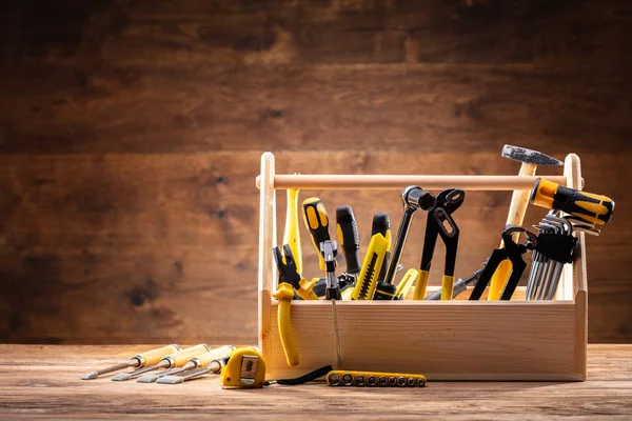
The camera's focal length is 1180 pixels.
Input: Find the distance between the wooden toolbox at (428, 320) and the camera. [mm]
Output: 1462 millimeters
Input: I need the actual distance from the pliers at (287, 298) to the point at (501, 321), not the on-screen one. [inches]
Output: 10.6 inches
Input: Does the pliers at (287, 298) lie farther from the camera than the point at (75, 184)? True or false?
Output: False
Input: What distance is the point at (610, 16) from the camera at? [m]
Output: 1.967 meters
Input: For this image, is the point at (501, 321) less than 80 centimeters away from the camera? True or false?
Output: False
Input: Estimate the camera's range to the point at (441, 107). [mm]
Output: 1966 millimeters
